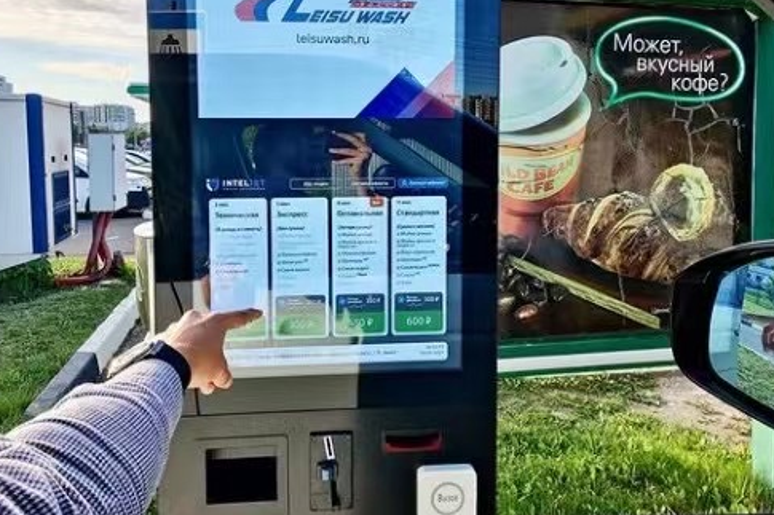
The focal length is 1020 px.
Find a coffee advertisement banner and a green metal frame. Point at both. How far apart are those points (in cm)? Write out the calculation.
Coffee advertisement banner: pixel (616, 158), depth ≈ 385.6 cm
Green metal frame: pixel (773, 195), depth ≈ 377.9 cm
Difference across the image ≈ 57.5 cm
Depth difference = 385.6 − 377.9 = 7.7 cm
Distance = √(difference across the image² + depth difference²) = √(57.5² + 7.7²) = 58.0 cm
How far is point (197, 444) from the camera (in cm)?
282.0
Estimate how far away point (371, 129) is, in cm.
284.5
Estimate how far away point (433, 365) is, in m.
2.903
